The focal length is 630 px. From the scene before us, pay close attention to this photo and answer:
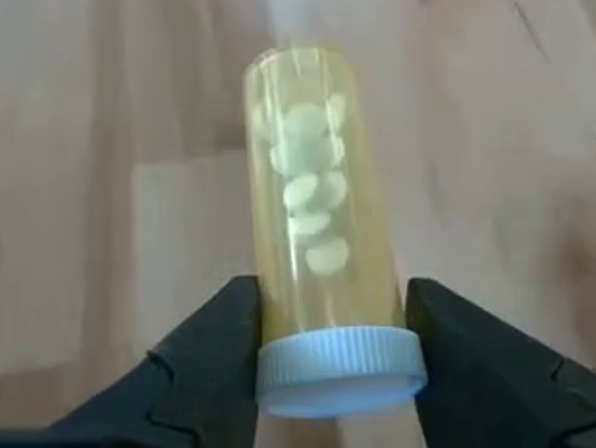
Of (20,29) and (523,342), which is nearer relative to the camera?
(523,342)

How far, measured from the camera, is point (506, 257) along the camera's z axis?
0.489 ft

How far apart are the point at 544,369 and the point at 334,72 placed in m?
0.07

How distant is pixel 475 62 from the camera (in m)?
0.17

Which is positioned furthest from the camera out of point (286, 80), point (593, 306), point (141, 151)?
point (141, 151)

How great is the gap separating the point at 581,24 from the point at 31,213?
0.518ft

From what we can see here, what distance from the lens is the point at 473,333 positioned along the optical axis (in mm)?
83

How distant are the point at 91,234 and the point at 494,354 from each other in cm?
11.3

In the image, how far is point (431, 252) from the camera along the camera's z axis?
0.15 metres

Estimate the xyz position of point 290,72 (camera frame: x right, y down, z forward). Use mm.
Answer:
(-2, -29, 119)

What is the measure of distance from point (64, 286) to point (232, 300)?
0.08 m

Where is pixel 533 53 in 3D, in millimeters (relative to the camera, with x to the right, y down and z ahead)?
(64, -47, 169)

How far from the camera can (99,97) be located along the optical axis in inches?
6.85

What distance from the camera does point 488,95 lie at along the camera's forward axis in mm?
166

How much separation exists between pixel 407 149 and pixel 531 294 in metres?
0.05

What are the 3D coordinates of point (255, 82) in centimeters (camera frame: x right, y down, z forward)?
(-0.8, -2.8, 12.3)

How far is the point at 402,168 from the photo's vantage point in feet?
0.52

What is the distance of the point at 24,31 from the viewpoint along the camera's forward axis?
18.5 centimetres

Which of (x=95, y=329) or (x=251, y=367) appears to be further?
(x=95, y=329)

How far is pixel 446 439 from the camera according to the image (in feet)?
0.29

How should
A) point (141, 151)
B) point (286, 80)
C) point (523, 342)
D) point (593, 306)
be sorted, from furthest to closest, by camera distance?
point (141, 151), point (593, 306), point (286, 80), point (523, 342)

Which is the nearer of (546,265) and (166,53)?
(546,265)

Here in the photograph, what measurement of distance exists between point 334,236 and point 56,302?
8.6 centimetres
